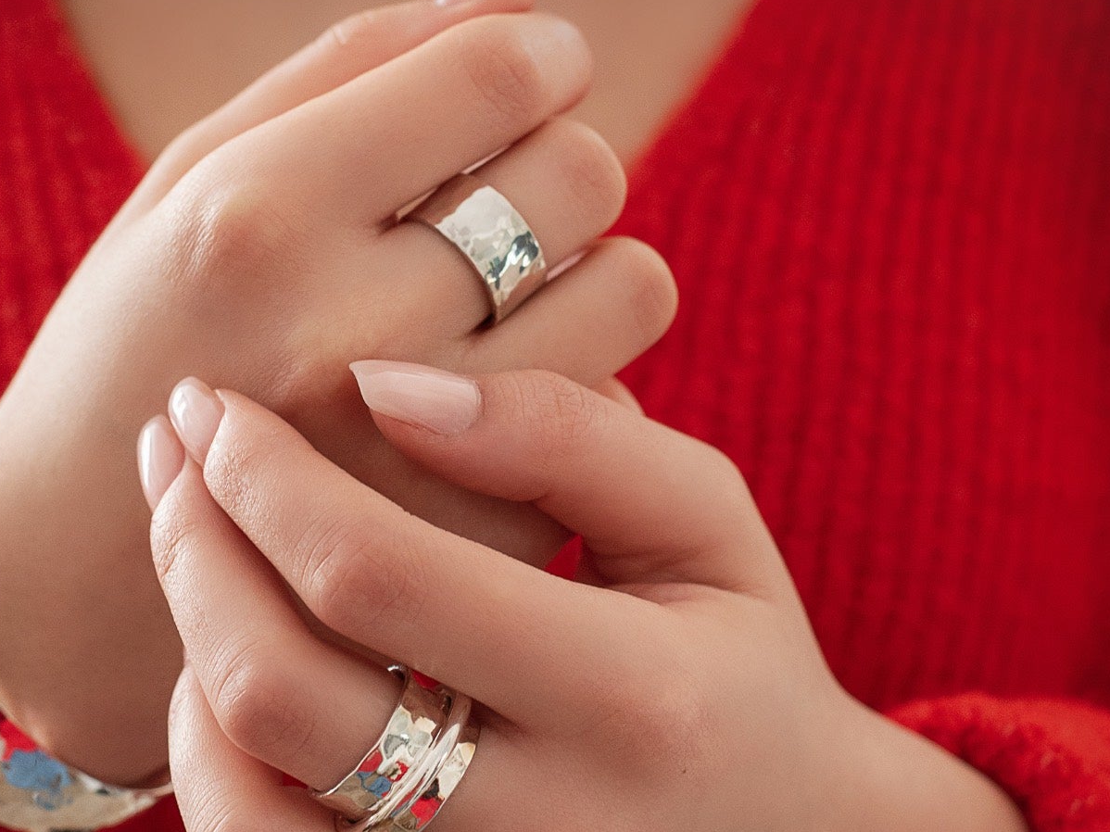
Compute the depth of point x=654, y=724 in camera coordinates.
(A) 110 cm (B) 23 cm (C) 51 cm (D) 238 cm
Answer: B
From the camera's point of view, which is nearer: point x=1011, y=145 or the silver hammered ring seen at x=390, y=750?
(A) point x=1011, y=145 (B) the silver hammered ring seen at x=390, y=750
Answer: B
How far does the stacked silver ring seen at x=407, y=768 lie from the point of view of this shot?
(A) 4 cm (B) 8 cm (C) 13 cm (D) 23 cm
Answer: D
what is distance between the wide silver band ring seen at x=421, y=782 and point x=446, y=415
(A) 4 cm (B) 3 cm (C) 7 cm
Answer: A
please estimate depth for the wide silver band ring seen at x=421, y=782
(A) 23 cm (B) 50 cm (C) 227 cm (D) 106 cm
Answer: A
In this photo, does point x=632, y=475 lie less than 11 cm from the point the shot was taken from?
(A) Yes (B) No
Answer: B
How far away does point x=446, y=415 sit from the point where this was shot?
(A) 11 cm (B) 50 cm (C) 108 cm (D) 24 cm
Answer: D
